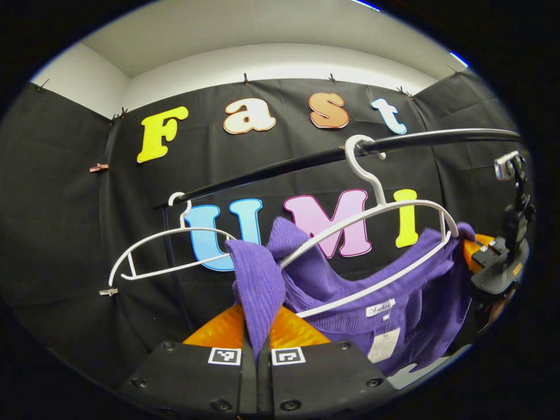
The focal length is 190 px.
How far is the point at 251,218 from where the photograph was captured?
2.312ft

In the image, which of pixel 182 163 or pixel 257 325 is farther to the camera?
pixel 182 163

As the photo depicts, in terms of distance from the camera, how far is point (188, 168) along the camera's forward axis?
27.43 inches

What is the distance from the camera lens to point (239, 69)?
0.89 metres

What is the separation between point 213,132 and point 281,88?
45.2 centimetres

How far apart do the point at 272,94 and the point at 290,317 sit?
0.98m

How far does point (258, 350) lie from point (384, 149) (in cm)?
21.6

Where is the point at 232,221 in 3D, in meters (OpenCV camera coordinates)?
(-0.183, 0.053, 0.701)

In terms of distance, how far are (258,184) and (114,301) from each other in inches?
38.99

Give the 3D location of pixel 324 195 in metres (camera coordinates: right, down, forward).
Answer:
(0.177, -0.064, 0.730)

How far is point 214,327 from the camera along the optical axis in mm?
85

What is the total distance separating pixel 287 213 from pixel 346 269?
1.175 ft

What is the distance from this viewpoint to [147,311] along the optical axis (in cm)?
64.2

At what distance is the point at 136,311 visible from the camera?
62.5 centimetres

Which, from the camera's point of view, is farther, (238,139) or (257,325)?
(238,139)

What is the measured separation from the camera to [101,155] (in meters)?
0.61

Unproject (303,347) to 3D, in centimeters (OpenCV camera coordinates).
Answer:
(1.5, 7.7, 6.9)

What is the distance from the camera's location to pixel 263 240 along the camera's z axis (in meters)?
0.71

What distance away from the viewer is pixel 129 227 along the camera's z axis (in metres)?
0.66

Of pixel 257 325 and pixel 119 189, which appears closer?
pixel 257 325

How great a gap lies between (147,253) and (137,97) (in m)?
1.32
